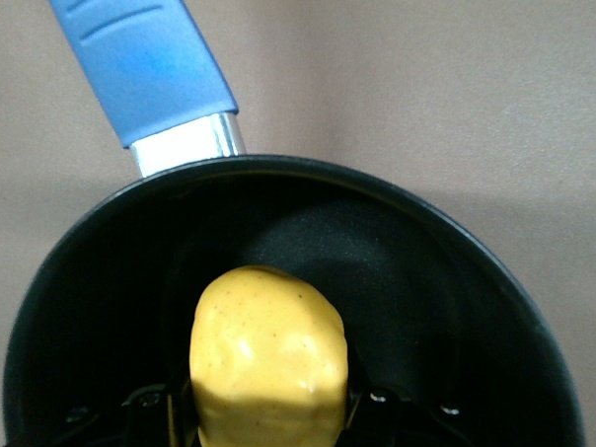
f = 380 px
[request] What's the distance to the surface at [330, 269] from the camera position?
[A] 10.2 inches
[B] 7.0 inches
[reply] [B]
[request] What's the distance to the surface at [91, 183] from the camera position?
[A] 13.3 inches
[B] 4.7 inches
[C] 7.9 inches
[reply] [C]
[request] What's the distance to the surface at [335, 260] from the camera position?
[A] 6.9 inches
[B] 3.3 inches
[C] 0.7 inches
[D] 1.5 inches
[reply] [A]
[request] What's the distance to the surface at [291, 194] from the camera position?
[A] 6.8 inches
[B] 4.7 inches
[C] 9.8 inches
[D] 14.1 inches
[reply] [A]
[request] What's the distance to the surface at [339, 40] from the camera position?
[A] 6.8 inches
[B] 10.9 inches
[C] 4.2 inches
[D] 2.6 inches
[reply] [A]
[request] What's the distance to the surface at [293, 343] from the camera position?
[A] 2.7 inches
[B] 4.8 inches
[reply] [B]
